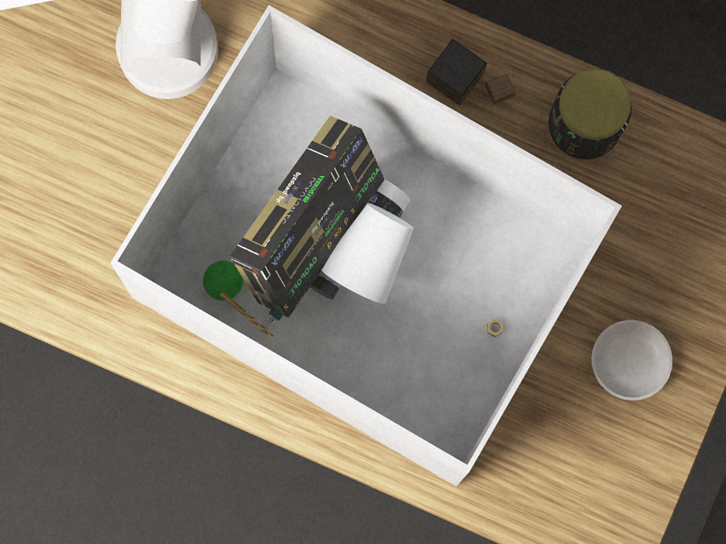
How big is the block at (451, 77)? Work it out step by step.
Physical span: about 5.6 cm
Opposite edges: (441, 92), (470, 51)
Apparent span = sqrt((470 - 441)^2 + (92 - 51)^2) = 50 px
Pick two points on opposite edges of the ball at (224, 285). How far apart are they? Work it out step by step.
Physical span: about 4.2 cm
Opposite edges: (211, 263), (232, 298)
Apparent span = sqrt((232 - 211)^2 + (298 - 263)^2) = 41 px
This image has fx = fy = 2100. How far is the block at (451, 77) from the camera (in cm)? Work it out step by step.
Depth = focal length * physical span / apparent span = 2100 * 5.6 / 50 = 235.2 cm
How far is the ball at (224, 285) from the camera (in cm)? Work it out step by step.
Depth = focal length * physical span / apparent span = 2100 * 4.2 / 41 = 215.1 cm
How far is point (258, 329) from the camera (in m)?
2.245
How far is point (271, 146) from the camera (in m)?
2.278
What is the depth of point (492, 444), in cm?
223.1
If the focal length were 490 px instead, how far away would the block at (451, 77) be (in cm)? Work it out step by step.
Depth = focal length * physical span / apparent span = 490 * 5.6 / 50 = 54.9 cm
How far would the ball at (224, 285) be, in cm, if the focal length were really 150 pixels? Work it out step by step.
Depth = focal length * physical span / apparent span = 150 * 4.2 / 41 = 15.4 cm
